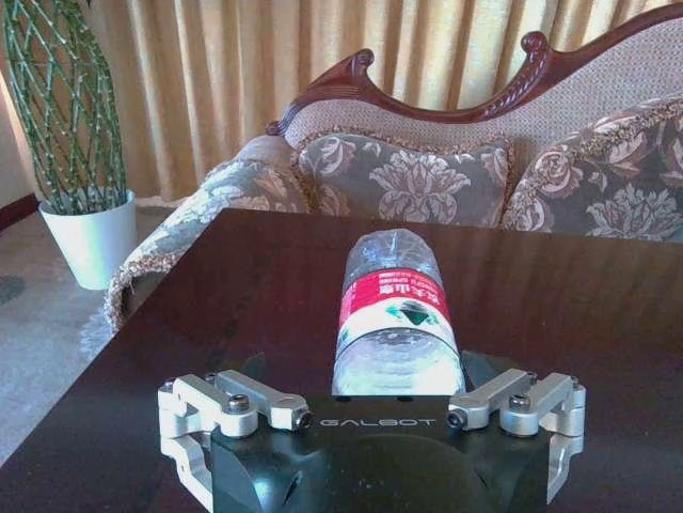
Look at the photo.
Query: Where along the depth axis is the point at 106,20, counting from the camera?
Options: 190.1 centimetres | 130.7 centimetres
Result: 190.1 centimetres
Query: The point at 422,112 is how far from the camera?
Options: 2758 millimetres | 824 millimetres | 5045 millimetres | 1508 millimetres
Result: 1508 millimetres
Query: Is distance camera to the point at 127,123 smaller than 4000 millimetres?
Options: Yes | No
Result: Yes
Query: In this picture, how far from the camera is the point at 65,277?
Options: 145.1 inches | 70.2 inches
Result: 70.2 inches
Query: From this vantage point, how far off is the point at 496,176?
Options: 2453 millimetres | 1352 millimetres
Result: 1352 millimetres
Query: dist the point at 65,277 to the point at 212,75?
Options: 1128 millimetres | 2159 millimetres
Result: 1128 millimetres
